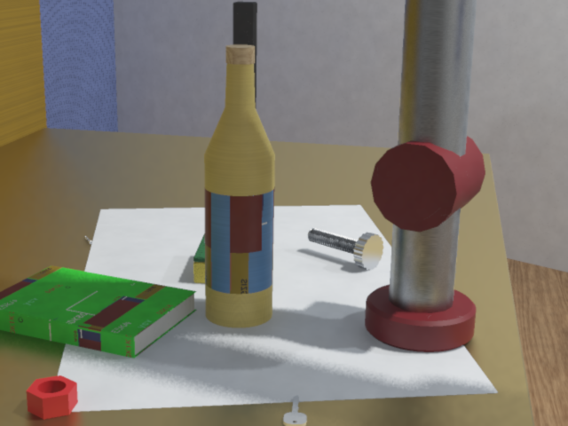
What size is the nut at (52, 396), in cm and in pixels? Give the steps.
Actual span ≈ 4.3 cm
Edge pixels: (26, 400), (77, 394)
Span in pixels = √((77 − 26)² + (400 − 394)²) = 51 px
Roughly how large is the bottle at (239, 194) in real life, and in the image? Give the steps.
Actual span ≈ 30.4 cm
Edge pixels: (239, 44), (239, 327)
Span in pixels = 327 − 44 = 283 px
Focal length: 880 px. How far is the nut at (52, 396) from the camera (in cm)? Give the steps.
Distance from the camera = focal length × actual span ÷ span in pixels = 880 × 4.3 ÷ 51 = 74.2 cm
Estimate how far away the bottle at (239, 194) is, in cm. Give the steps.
Distance from the camera = focal length × actual span ÷ span in pixels = 880 × 30.4 ÷ 283 = 94.5 cm
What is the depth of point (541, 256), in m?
3.589
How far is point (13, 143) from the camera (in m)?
1.835
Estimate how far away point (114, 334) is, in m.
0.892
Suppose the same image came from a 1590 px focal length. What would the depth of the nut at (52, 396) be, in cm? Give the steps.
Distance from the camera = focal length × actual span ÷ span in pixels = 1590 × 4.3 ÷ 51 = 134.1 cm
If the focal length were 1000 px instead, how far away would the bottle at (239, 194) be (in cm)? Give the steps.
Distance from the camera = focal length × actual span ÷ span in pixels = 1000 × 30.4 ÷ 283 = 107.4 cm
